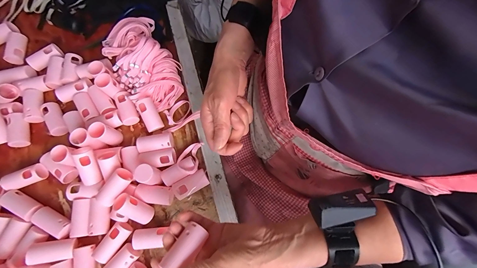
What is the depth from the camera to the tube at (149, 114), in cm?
42.8
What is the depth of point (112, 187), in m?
0.362
